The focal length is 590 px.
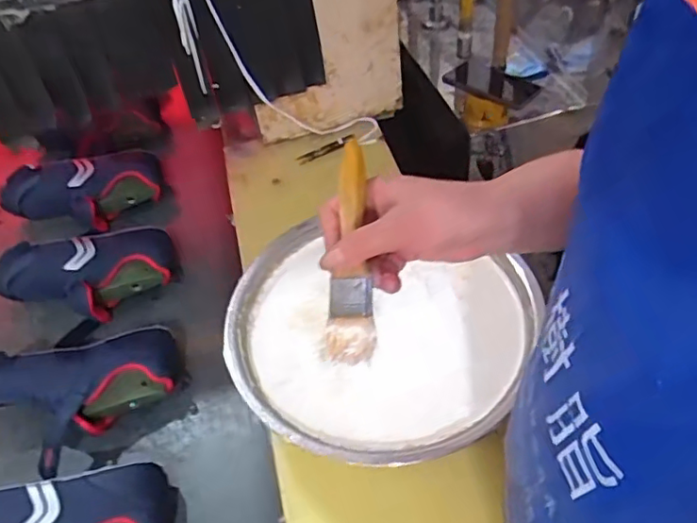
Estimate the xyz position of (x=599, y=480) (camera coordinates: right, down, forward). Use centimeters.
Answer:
(10.5, 9.2, 24.5)

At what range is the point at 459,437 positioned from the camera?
54.2 centimetres

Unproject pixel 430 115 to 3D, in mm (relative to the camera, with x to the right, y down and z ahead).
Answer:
(171, -304, 1224)

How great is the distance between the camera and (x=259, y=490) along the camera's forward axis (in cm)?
67.6

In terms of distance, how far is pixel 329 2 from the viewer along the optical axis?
2.743ft

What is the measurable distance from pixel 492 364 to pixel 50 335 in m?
0.650

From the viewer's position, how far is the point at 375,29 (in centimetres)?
91.0

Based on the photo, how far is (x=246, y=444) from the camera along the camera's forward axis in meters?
0.711

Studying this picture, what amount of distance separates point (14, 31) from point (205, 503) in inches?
26.46

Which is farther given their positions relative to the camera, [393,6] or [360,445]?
[393,6]

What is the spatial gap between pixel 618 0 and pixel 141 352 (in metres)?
0.885

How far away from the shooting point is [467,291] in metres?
0.653

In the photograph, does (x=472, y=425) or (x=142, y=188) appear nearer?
(x=472, y=425)

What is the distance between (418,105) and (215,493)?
0.831 m

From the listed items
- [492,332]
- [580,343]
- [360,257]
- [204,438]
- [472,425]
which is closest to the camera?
[580,343]

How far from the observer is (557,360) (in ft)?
0.920

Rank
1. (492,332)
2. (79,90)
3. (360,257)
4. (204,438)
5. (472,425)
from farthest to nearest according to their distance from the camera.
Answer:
1. (79,90)
2. (204,438)
3. (492,332)
4. (472,425)
5. (360,257)

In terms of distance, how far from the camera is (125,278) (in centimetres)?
84.8

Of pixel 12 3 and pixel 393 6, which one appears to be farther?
pixel 393 6

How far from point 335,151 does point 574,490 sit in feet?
2.565

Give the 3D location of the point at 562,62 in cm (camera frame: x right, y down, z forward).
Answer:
(42.0, -38.9, 114.9)

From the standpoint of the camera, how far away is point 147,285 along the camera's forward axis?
867mm

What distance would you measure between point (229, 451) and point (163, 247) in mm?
351
